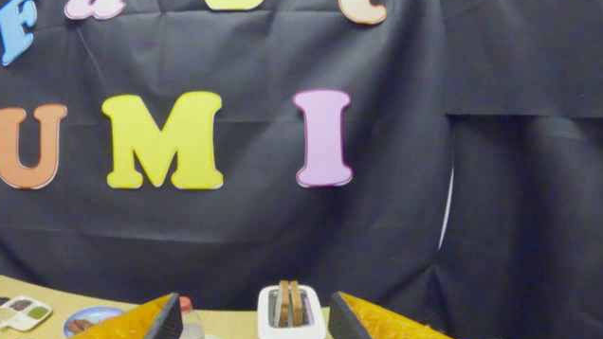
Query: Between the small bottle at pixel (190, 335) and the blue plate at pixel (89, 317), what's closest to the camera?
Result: small bottle
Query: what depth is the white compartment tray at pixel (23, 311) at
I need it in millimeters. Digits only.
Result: 469
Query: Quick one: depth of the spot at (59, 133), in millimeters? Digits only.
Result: 705
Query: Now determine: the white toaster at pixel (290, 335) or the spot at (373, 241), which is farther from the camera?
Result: spot at (373, 241)
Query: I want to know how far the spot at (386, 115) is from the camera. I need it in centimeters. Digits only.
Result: 87.7
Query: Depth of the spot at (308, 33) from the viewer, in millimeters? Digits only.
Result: 828
